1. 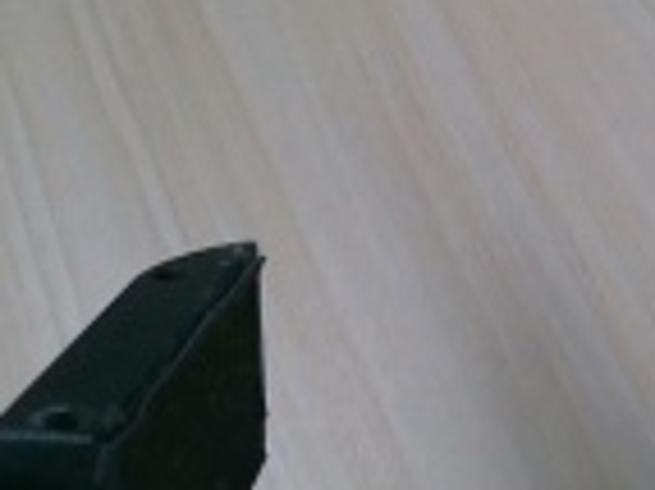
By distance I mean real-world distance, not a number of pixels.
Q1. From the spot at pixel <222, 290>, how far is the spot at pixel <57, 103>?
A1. 15.5 cm.

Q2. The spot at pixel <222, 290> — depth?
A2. 8.8 cm.

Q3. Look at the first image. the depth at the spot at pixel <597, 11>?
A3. 19.8 cm.

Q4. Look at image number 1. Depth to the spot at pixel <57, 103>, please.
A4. 23.0 cm.

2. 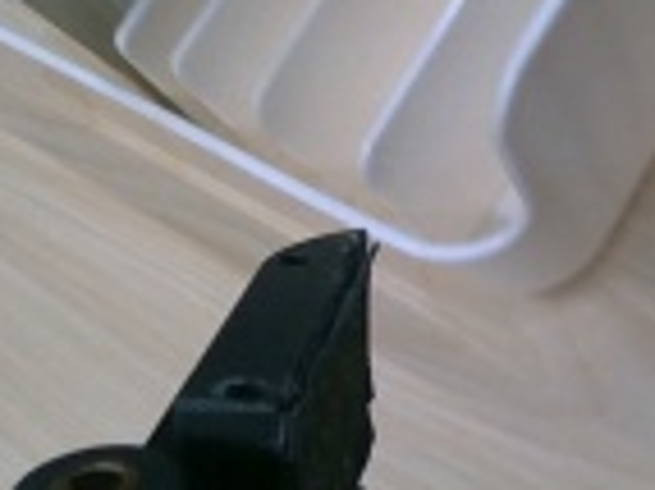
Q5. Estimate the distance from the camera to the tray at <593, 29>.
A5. 16.1 cm.

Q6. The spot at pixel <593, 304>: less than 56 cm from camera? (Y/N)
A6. Y.

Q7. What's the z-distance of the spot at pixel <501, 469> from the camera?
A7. 22.5 cm.

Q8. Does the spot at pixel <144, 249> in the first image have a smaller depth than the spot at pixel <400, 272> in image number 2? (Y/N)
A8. Y.

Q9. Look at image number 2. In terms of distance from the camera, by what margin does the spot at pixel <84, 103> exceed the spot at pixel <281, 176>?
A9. 11.2 cm.

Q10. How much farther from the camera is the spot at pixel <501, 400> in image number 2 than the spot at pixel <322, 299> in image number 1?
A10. 3.7 cm.

